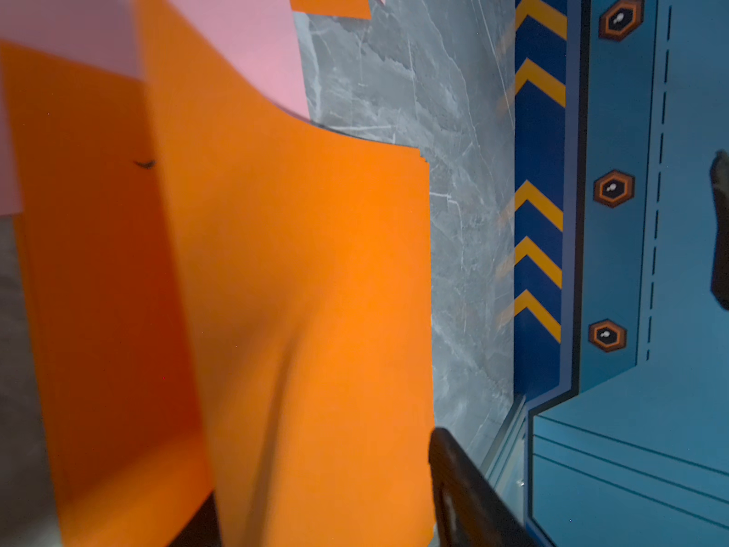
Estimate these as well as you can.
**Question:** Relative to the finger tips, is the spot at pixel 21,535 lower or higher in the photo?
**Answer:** Lower.

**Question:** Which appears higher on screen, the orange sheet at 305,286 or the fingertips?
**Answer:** The orange sheet at 305,286.

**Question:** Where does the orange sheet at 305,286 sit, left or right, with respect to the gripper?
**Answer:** Left.

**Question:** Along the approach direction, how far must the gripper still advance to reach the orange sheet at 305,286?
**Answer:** 2.6 inches.

